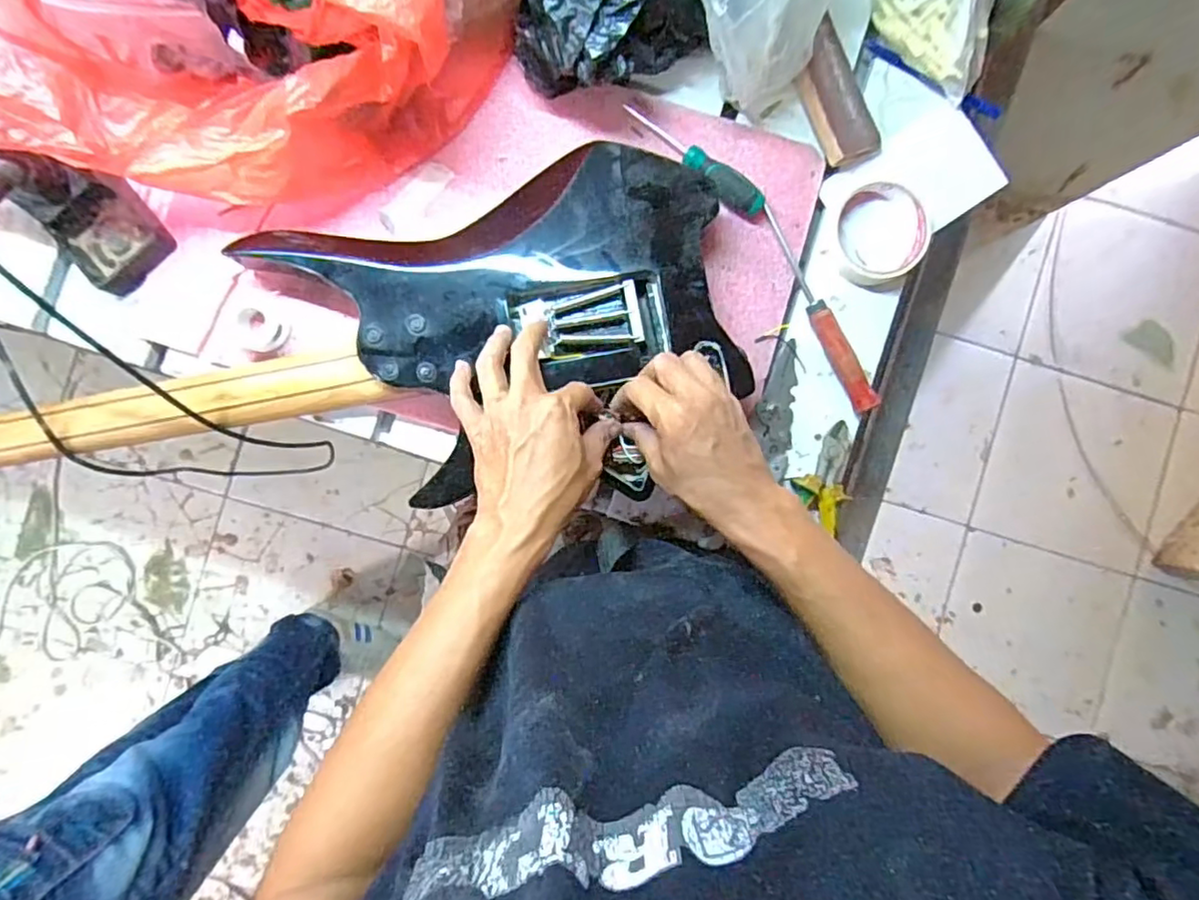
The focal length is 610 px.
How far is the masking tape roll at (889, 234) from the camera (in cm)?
53.4
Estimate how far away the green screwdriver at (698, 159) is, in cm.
52.7
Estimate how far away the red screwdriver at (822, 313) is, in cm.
53.9
